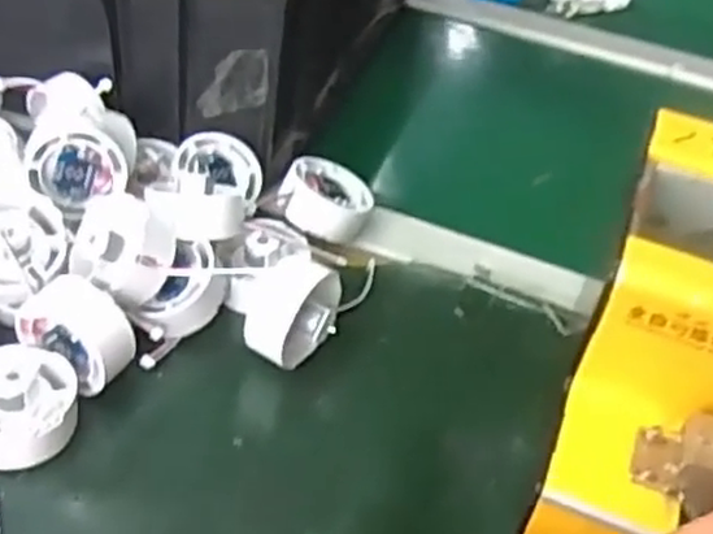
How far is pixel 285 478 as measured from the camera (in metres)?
0.427

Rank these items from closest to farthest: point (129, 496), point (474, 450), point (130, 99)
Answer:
point (129, 496) < point (474, 450) < point (130, 99)

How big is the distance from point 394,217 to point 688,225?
7.78 inches

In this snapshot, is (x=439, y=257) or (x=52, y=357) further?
(x=439, y=257)

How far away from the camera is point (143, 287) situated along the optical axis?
1.455ft

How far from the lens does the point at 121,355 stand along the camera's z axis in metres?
0.425

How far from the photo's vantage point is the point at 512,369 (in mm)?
486

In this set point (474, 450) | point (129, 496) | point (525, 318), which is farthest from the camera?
point (525, 318)

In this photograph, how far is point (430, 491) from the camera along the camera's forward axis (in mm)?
434

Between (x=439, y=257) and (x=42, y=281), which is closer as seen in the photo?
(x=42, y=281)

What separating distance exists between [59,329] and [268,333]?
0.331 feet

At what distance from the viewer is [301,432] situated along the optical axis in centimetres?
44.7

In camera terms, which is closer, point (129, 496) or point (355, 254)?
point (129, 496)

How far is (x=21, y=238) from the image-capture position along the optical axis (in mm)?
439

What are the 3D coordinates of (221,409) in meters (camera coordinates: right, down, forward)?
(-0.068, 0.071, 0.450)

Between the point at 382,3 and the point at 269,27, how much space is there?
0.301m

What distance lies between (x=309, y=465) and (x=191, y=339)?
9.5cm

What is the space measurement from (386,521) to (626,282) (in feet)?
0.534

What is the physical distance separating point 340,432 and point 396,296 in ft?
0.309

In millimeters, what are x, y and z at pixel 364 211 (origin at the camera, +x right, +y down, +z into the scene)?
(4, -34, 540)

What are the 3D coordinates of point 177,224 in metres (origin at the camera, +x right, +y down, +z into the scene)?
(-0.095, -0.023, 0.465)

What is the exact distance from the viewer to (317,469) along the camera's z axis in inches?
17.07

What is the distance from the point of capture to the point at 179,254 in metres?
0.463
